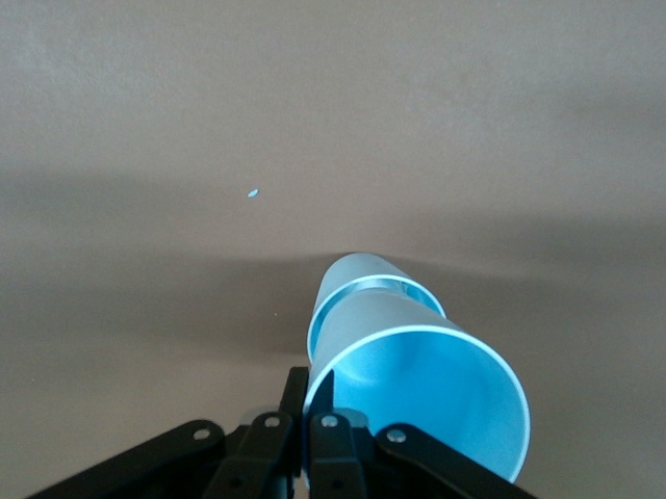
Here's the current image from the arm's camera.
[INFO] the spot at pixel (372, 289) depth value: 210 mm
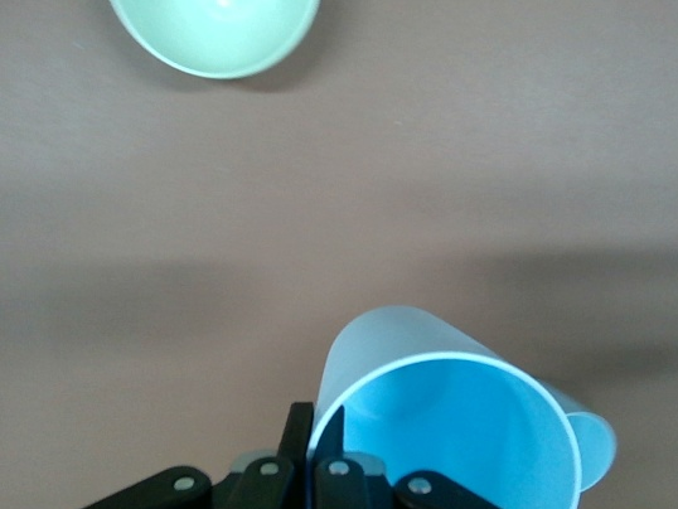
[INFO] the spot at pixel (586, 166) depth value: 416 mm
